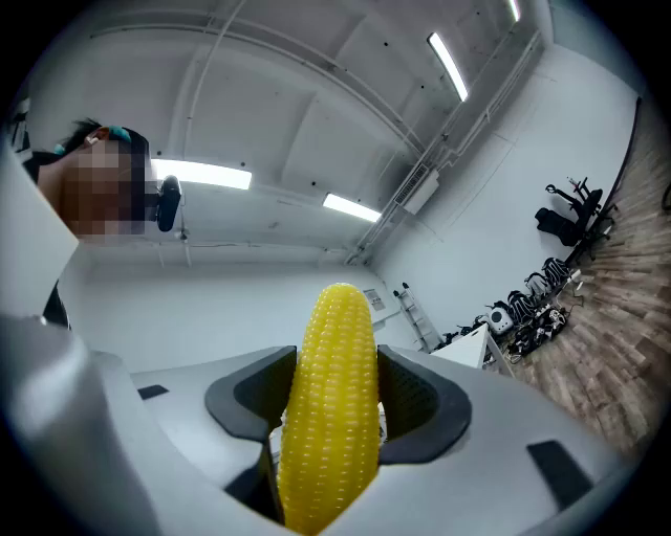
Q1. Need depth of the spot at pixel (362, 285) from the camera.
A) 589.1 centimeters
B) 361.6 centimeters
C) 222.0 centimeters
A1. B)

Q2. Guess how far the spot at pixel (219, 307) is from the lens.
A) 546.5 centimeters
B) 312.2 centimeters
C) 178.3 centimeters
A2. C)

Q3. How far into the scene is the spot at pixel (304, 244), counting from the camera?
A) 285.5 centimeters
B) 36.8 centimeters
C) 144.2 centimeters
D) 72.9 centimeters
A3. A)

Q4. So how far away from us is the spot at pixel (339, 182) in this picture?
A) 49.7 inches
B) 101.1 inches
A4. B)

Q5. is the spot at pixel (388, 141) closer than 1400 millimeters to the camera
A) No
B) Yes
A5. A)

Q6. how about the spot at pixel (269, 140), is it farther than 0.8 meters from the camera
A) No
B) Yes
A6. B)

